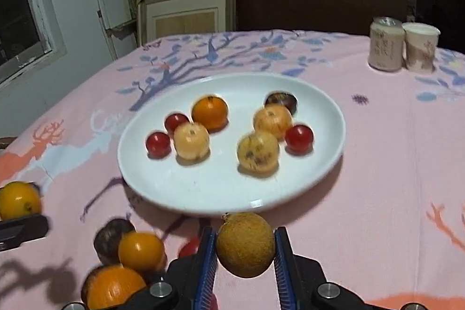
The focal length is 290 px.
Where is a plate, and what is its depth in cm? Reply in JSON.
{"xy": [211, 186], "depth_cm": 28.7}
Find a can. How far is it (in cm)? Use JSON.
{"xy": [386, 31], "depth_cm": 42.0}
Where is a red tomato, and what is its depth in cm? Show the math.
Position in the image: (300, 138)
Edge pixels: (299, 124), (299, 154)
Size in the image = 154 - 124 = 30 px
Real size ≈ 3.1 cm
Depth = focal length × real size / size in the image = 290 × 3.1 / 30 = 30.0 cm
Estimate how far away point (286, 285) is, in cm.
8.6
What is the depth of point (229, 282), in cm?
21.4
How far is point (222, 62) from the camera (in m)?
0.562
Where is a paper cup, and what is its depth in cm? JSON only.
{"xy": [422, 38], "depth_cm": 40.3}
